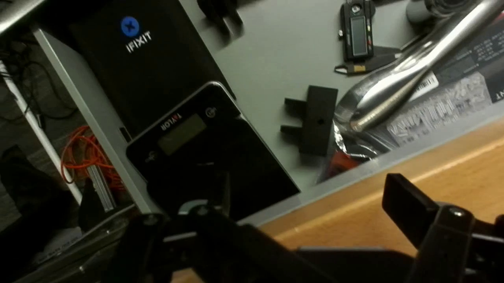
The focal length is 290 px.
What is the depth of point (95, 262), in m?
0.51
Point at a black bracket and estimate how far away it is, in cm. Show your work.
Location: (314, 110)
Edges: (302, 153), (312, 85)
Apparent size = sqrt((312 - 302)^2 + (153 - 85)^2) = 69 px
Physical size ≈ 7.9 cm
Distance = focal length * physical size / apparent size = 290 * 7.9 / 69 = 33.2 cm
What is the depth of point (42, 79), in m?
1.32
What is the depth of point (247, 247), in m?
0.09
